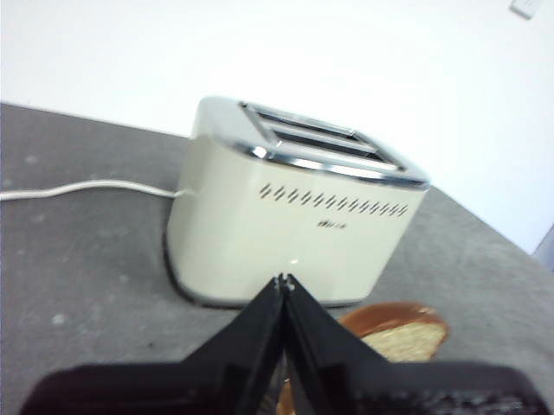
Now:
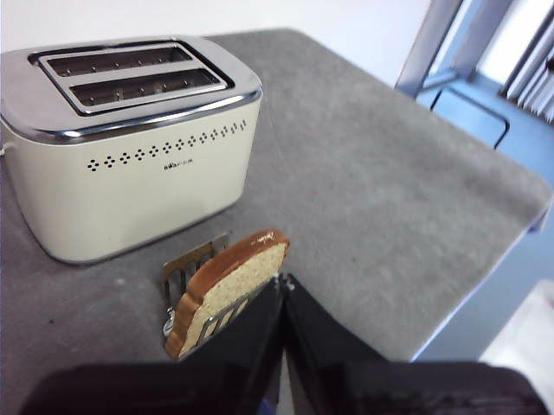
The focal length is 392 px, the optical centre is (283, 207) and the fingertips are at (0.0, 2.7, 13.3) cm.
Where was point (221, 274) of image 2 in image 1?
[374, 326]
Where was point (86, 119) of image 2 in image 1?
[275, 147]
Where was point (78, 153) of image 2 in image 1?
[257, 174]
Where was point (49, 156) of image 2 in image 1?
[234, 170]
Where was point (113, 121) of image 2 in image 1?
[297, 157]
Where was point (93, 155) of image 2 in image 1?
[268, 181]
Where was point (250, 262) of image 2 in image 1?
[407, 330]
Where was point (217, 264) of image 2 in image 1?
[372, 315]
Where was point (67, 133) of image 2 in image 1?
[257, 151]
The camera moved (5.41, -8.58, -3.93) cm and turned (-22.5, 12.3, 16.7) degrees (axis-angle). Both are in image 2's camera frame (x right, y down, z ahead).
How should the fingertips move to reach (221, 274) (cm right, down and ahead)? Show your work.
In image 1: (374, 326)
Lens distortion: small
Corrected for the turn = (374, 326) rotated by (22.5, -12.3, -16.7) degrees = (294, 152)
Parallax in y = 152 - 274 = -122 px
Pixels from centre = 152 - 207 = -55 px
Depth = (focal length × move down - pixels from centre × move ahead) / parallax = (392 × (-8.58) - (-55) × (-3.93)) / (-122) = (-3363.36 - 216.15) / (-122) = -3579.51 / (-122) = 29.3 cm
Right of the camera = (x - centre x) × depth / focal length = (221 - 283) × 29.3 / 392 = -4.6 cm
Down from the camera = (y - centre y) × depth / focal length = (274 - 207) × 29.3 / 392 = 5.0 cm
Offset = (right, down, depth) - fingertips = (-4.6, 5.0, 29.3) - (0.0, 2.7, 13.3) = (-4.6, 2.3, 16.0) cm
Would closing now pinch that exact spot? no
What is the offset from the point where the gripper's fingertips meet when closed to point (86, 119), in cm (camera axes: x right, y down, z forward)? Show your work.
In image 1: (275, 147)
Lens distortion: small
Corrected for the turn = (275, 147) rotated by (22.5, -12.3, -16.7) degrees = (135, -14)
Parallax in y = -14 - 119 = -133 px
Pixels from centre = -14 - 207 = -221 px
Depth = (focal length × move down - pixels from centre × move ahead) / parallax = (392 × (-8.58) - (-221) × (-3.93)) / (-133) = (-3363.36 - 868.53) / (-133) = -4231.89 / (-133) = 31.8 cm
Right of the camera ≈ -15.8 cm
Down from the camera ≈ -7.1 cm
Offset = (right, down, depth) - fingertips = (-15.8, -7.1, 31.8) - (0.0, 2.7, 13.3) = (-15.8, -9.8, 18.5) cm
Would closing now pinch that exact spot? no
